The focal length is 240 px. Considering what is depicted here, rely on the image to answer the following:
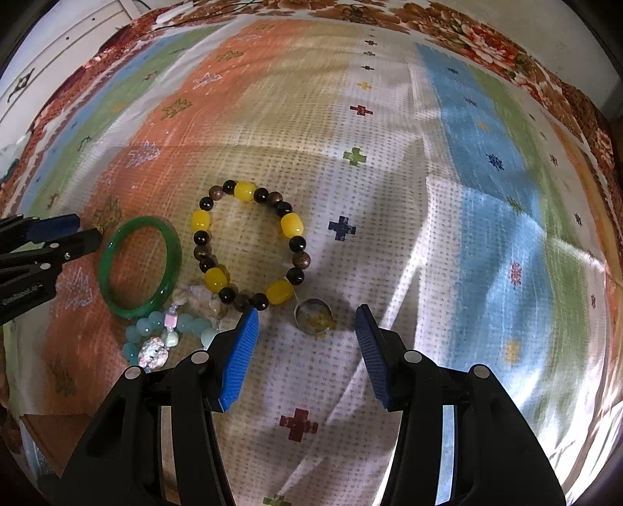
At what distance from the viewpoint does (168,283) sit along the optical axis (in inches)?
4.97

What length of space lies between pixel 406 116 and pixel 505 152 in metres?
0.124

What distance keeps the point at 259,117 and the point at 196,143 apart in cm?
5.8

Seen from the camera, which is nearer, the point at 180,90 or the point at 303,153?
the point at 303,153

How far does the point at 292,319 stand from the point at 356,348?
37mm

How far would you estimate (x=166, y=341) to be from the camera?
112mm

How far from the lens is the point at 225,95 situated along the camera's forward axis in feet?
0.636

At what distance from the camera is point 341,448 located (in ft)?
0.307

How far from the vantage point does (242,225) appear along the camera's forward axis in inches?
5.54

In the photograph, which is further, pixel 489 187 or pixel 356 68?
pixel 356 68

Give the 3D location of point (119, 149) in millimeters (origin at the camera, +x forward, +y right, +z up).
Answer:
(171, -199, 110)

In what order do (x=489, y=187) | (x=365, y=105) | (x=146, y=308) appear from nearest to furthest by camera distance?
(x=146, y=308)
(x=489, y=187)
(x=365, y=105)

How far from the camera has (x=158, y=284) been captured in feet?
0.425

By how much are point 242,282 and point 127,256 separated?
0.095m

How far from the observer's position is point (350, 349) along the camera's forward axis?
116 millimetres

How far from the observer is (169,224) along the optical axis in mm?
142

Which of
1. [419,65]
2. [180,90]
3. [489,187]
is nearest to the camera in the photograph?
[489,187]

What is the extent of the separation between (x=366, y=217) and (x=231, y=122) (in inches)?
5.54

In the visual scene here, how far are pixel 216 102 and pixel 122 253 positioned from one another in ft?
0.541

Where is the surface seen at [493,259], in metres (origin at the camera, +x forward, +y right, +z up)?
(0.132, 0.128, -0.003)

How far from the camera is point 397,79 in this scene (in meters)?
0.210

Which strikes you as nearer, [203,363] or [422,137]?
[203,363]

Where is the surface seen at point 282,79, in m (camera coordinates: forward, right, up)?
(0.201, -0.029, 0.184)
